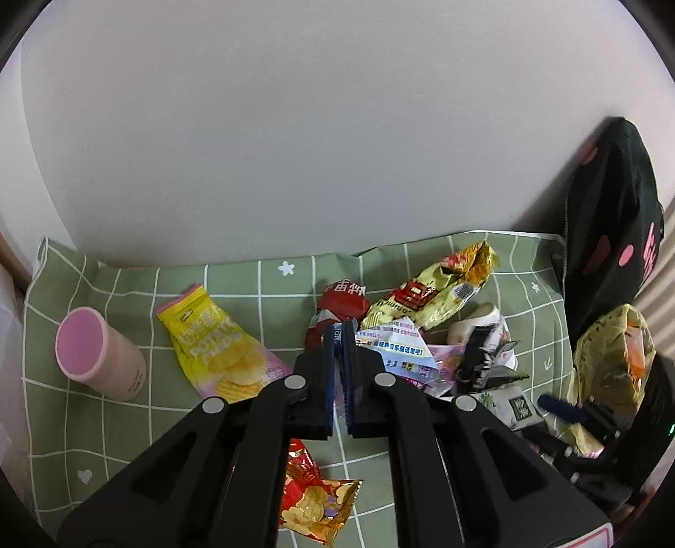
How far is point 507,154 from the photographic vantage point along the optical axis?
184 mm

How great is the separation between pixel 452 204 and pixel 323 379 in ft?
0.712

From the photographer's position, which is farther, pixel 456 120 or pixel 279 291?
pixel 279 291

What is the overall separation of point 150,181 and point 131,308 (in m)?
0.117

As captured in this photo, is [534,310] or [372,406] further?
[534,310]

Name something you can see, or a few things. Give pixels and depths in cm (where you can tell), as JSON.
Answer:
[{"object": "pink cup", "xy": [101, 358]}, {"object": "red-gold packet", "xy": [316, 501]}, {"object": "green checked cloth", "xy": [126, 421]}, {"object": "blue-and-white wrapper", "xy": [396, 350], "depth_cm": 14.5}, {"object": "yellow chips bag", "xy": [215, 341], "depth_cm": 17.7}]

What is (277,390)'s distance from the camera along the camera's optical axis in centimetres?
7.4

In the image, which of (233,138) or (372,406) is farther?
(233,138)

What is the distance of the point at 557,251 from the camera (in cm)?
26.6

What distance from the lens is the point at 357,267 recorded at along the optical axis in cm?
26.2

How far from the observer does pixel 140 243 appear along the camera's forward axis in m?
0.189

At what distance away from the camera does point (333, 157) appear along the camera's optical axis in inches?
6.77

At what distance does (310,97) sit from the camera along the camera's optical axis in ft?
0.430

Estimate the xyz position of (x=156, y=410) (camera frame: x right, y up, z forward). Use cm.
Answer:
(-14.3, -11.0, 14.6)

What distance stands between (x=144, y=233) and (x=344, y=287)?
190 millimetres

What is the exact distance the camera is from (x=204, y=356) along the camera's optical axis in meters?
0.171

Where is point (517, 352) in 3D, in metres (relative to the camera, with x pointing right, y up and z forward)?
(0.200, -0.089, 0.226)

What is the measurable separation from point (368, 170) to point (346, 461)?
231 mm
